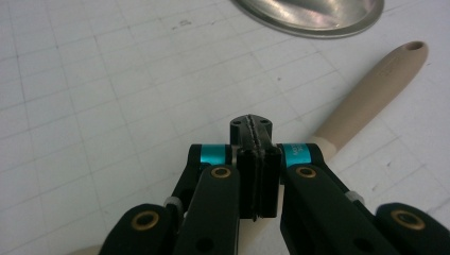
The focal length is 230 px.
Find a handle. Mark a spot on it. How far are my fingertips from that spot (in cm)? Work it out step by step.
Where the fingertips would meet: at (243, 140), depth: about 11.2 cm
Handle: at (387, 78), depth: about 14.8 cm
Ahead = object depth - fingertip depth = 14.8 - 11.2 = 3.6 cm
Right of the fingertips: about 9.7 cm
Down from the fingertips: about -3.8 cm
Total distance = sqrt(ahead^2 + right^2 + down^2) = sqrt(3.6^2 + 9.7^2 + (-3.8)^2) = 11.0 cm
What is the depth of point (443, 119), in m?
0.150
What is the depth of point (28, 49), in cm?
15.2
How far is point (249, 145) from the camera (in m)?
0.075
